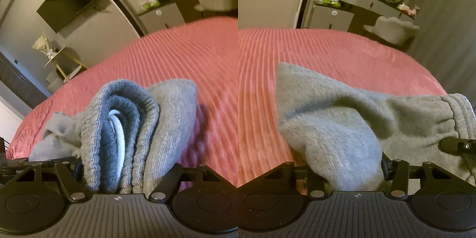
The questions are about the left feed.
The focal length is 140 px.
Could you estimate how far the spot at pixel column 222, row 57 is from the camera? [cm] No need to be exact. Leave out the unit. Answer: 24
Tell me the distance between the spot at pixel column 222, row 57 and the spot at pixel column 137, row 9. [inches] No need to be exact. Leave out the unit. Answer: 61
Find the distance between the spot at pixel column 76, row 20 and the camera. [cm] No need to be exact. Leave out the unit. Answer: 155
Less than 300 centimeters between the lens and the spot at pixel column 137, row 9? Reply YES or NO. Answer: YES
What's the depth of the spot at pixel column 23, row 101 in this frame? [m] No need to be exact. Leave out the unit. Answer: 2.65
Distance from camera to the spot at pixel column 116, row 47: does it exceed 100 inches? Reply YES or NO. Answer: NO
